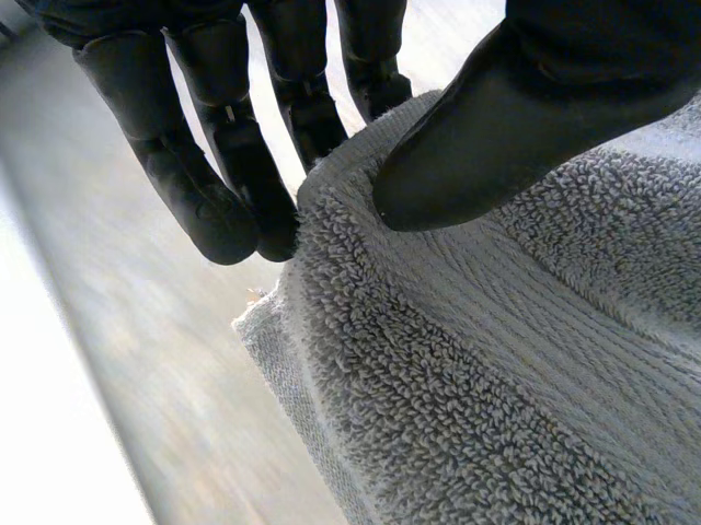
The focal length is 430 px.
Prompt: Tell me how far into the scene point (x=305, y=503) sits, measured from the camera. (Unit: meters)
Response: about 0.481 meters

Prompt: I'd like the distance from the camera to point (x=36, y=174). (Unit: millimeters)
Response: about 707 millimeters

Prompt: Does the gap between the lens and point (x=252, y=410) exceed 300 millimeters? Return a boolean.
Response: true

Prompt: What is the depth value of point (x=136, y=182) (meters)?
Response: about 0.673 meters

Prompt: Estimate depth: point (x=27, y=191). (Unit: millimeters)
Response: about 697 millimeters

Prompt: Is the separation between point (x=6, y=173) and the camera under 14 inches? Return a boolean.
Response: false

